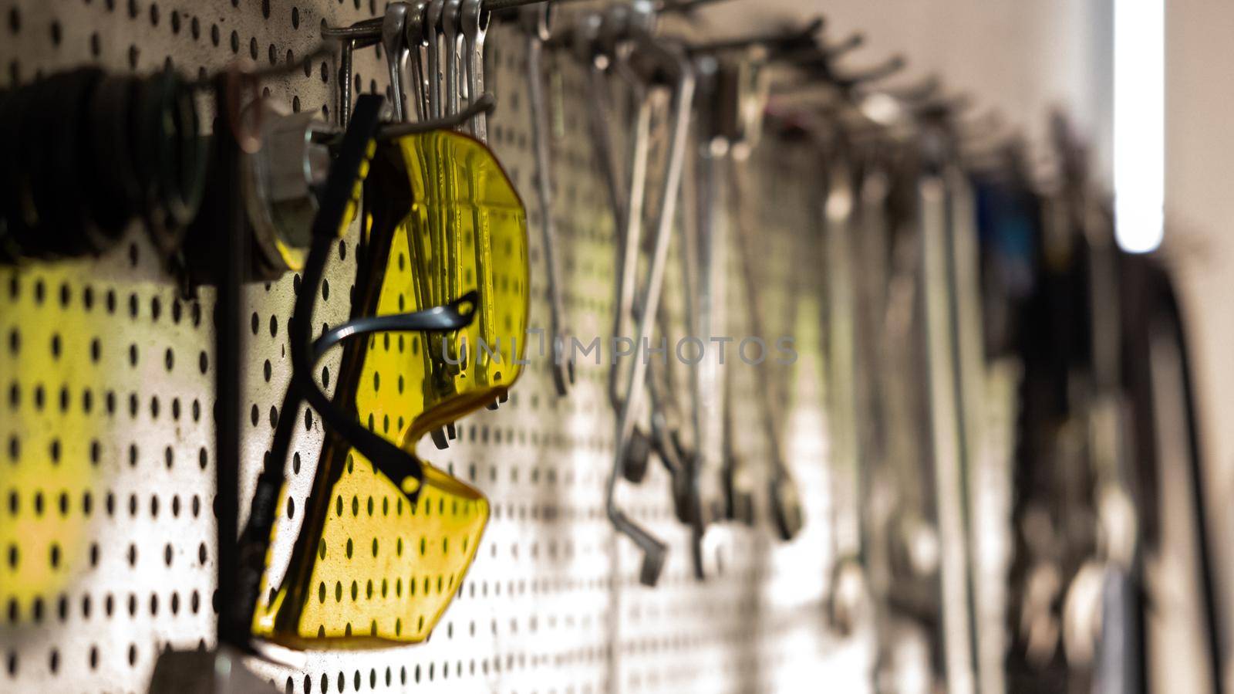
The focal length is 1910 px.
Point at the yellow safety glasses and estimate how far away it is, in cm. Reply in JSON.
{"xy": [411, 397], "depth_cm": 54.8}
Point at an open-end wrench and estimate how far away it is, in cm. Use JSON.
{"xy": [651, 290], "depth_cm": 68.4}
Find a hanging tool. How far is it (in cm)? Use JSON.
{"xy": [767, 399], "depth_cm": 79.4}
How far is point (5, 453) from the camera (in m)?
0.514
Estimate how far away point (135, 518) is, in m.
0.552
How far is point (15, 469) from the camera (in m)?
0.516
